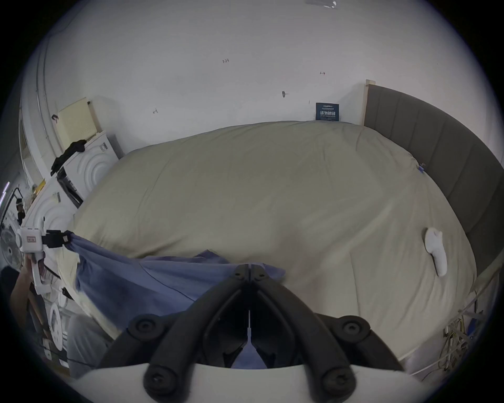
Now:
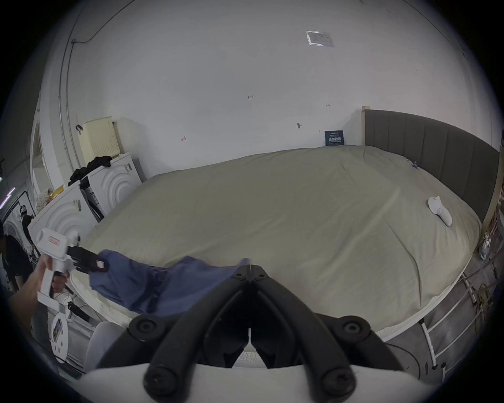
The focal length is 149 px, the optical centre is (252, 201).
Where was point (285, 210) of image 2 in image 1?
[219, 221]
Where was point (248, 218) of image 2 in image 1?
[179, 226]
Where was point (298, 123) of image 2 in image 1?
[283, 91]
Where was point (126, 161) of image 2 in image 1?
[102, 141]
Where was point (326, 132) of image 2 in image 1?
[317, 104]
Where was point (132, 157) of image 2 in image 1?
[108, 135]
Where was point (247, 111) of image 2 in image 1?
[223, 78]
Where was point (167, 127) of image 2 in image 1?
[138, 100]
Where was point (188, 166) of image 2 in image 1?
[162, 139]
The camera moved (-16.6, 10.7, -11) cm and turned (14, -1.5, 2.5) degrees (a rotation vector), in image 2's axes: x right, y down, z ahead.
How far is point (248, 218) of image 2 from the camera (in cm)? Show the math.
In image 1: (179, 226)
Lens distortion: too large to triangulate
Depth ≈ 44.3 cm
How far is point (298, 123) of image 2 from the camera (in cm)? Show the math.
In image 1: (283, 91)
Lens distortion: too large to triangulate
Depth ≈ 104.5 cm
